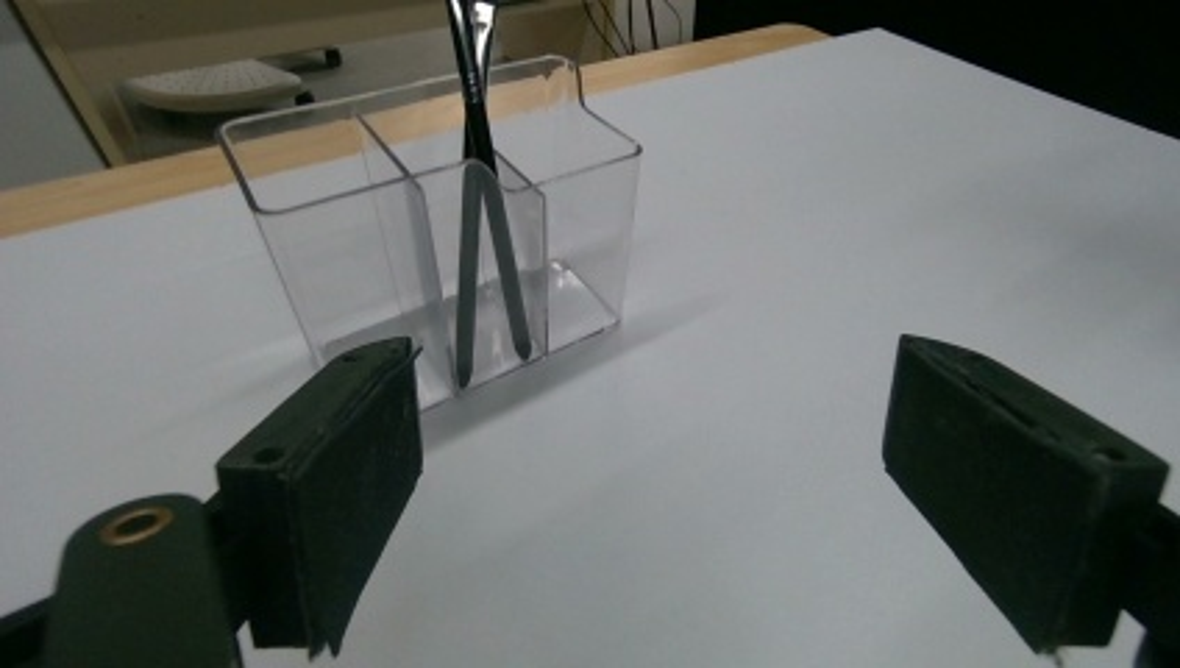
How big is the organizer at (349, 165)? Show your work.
Actual size: about 12.8 cm
Opposite edges: (284, 284), (627, 136)
Apparent size = sqrt((627 - 284)^2 + (284 - 136)^2) = 374 px
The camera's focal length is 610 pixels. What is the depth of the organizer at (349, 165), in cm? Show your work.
Depth = focal length * actual size / apparent size = 610 * 12.8 / 374 = 20.9 cm
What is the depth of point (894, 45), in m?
0.56
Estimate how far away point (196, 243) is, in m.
0.31
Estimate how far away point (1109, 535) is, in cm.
6.3
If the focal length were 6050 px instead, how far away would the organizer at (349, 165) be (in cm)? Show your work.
Depth = focal length * actual size / apparent size = 6050 * 12.8 / 374 = 207.1 cm
